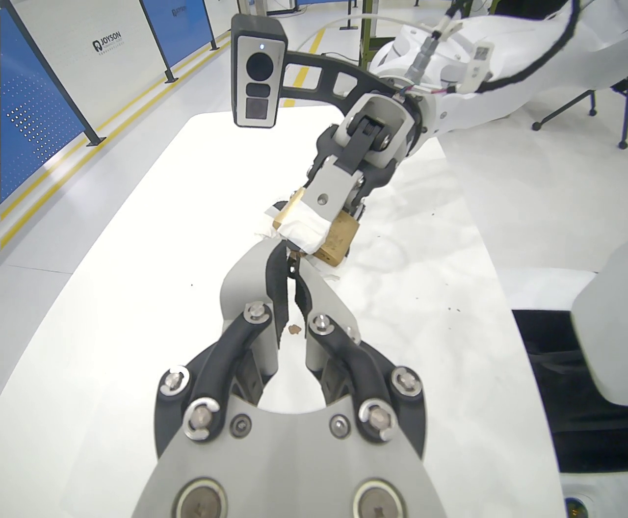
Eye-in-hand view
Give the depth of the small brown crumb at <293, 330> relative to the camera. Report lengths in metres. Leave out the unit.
0.265

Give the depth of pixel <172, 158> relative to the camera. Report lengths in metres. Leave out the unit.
0.502

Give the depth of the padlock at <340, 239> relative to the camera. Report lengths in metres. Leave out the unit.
0.136

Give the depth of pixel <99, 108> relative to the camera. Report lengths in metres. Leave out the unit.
1.967

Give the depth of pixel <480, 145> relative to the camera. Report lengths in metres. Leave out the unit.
1.513

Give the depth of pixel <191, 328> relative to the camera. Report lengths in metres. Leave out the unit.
0.276

